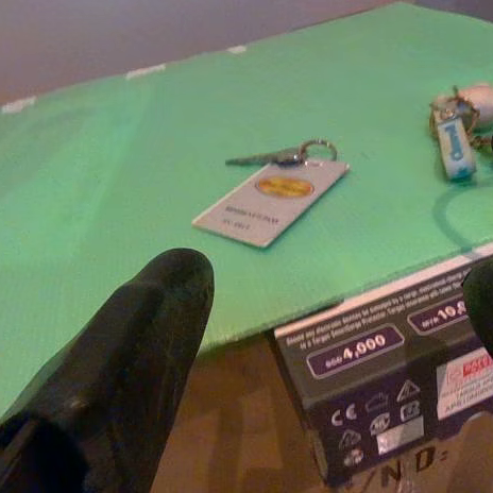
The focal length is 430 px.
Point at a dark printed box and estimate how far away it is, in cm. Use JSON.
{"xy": [427, 376], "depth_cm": 15.6}
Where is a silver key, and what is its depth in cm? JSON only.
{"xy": [278, 155], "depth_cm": 27.1}
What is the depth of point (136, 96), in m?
0.435
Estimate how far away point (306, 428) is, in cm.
15.4
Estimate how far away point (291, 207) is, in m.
0.227
